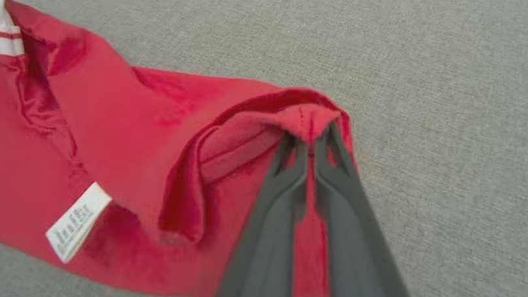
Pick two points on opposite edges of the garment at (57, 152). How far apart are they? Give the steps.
Real size ~ 13.7 cm
Edges: (13, 246), (108, 45)
Size in pixels = sqrt((108 - 13)**2 + (246 - 45)**2) = 222 px
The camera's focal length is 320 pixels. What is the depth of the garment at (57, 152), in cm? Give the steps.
Distance = focal length * real size / size in pixels = 320 * 13.7 / 222 = 19.7 cm
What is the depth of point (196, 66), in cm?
23.8
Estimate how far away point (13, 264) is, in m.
0.180
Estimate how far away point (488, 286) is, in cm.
15.0
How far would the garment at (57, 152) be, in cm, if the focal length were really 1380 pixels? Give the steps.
Distance = focal length * real size / size in pixels = 1380 * 13.7 / 222 = 85.2 cm
